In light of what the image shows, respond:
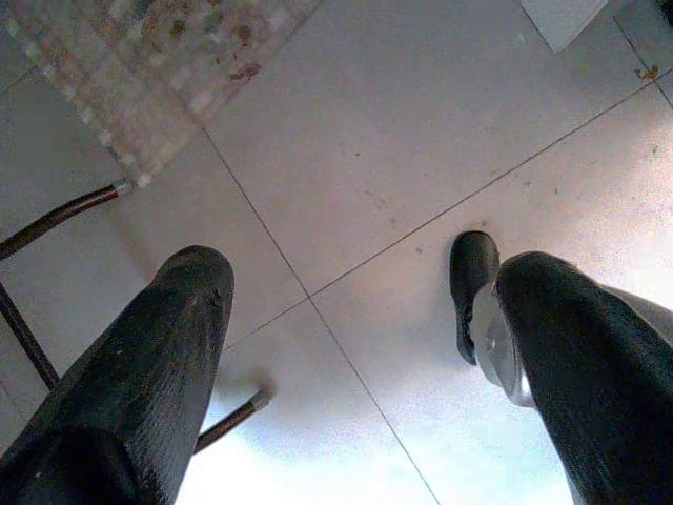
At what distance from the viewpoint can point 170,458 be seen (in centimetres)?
6.7

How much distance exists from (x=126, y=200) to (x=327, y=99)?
36.2 cm

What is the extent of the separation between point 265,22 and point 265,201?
260mm

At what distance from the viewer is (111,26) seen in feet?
2.178

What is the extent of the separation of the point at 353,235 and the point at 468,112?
0.770 feet

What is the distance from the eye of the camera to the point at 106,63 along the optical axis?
2.212 ft

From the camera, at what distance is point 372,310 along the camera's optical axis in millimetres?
642

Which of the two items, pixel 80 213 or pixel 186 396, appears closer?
pixel 186 396

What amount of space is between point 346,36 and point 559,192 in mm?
369

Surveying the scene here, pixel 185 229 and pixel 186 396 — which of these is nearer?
pixel 186 396

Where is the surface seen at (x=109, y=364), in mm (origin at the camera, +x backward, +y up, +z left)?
(-61, -16, 33)

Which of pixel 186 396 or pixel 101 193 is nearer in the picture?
pixel 186 396

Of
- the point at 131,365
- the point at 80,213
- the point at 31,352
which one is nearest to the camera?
the point at 131,365

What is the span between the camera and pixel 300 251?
0.652 metres

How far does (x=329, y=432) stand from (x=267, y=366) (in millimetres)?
142

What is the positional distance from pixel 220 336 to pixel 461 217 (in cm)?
55.6

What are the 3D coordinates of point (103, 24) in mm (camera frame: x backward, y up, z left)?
(-666, 353, 370)

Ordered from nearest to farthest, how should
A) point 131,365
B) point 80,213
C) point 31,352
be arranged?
point 131,365, point 31,352, point 80,213

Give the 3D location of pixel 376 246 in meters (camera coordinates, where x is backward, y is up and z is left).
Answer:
(-0.631, 0.006, -0.054)

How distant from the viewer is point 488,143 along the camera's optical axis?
59.1 cm

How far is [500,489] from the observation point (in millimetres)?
641

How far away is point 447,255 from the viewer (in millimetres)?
616

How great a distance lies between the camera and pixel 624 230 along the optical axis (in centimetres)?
57.7
